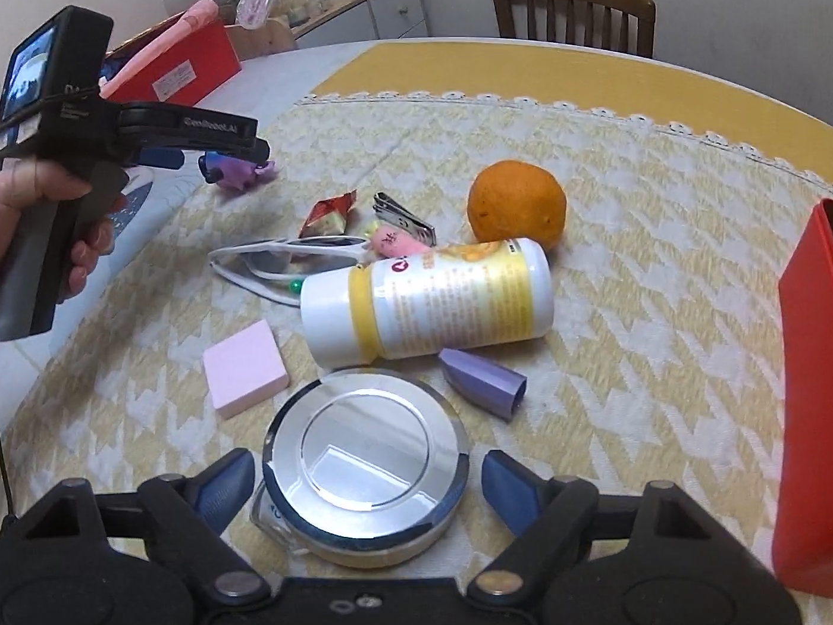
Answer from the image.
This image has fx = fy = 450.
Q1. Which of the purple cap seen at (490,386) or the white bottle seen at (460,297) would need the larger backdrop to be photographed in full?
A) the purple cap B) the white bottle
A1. B

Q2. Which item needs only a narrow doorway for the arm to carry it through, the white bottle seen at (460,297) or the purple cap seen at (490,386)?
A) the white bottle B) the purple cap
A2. B

